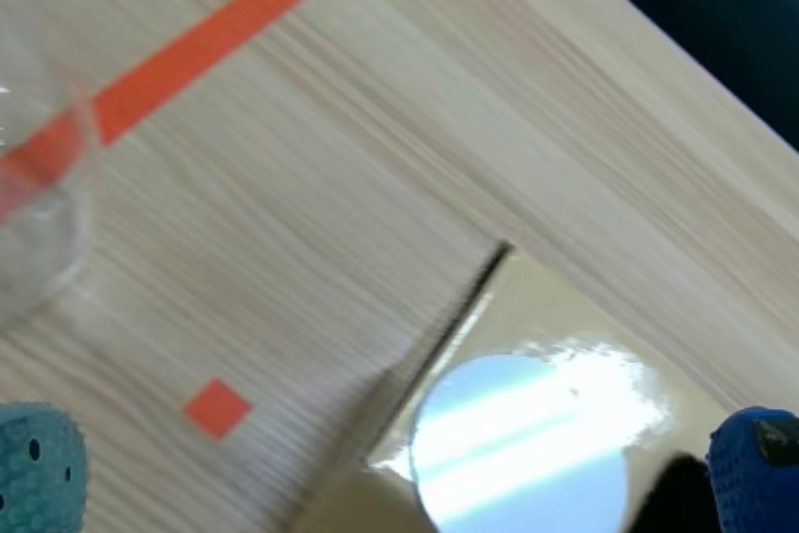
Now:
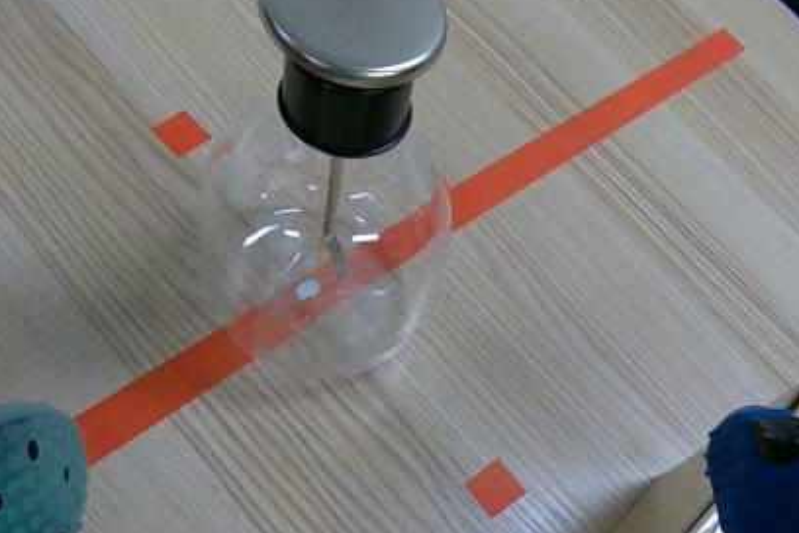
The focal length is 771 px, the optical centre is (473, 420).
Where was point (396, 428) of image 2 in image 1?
[91, 362]
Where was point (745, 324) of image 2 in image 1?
[460, 198]
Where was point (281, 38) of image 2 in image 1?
out of view
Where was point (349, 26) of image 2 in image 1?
out of view
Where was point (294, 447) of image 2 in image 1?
out of view
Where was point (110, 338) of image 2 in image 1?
out of view
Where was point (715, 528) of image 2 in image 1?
[419, 407]
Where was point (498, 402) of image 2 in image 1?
[206, 316]
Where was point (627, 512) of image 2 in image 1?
[365, 408]
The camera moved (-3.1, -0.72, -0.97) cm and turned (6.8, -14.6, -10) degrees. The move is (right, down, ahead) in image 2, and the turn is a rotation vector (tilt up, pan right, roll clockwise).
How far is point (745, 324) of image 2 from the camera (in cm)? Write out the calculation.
Match in image 1: (460, 198)
Lens distortion: small
Corrected for the turn = (460, 198) rotated by (-6.8, 14.6, 10) degrees = (689, 307)
Shift in x = 689 − 745 = -56 px
Pixels from centre = 689 − 473 = 216 px
Depth = (focal length × move right − pixels from centre × move ahead) / shift = (771 × (-3.1) − 216 × (-0.97)) / (-56) = (-2390.1 − (-209.52)) / (-56) = -2180.58 / (-56) = 38.9 cm
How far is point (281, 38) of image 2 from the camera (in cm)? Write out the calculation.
Match in image 1: out of view, so can't triangulate
Depth ≈ 19.2 cm
